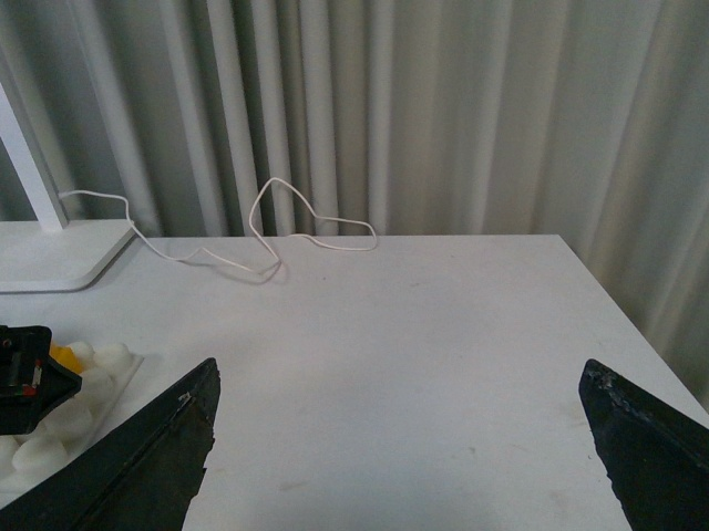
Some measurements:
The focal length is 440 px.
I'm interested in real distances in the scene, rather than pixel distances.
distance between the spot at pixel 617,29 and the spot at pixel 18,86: 71 centimetres
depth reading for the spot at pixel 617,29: 50 centimetres
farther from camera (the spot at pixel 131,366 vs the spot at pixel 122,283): The spot at pixel 122,283
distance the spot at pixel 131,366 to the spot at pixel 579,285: 46 centimetres
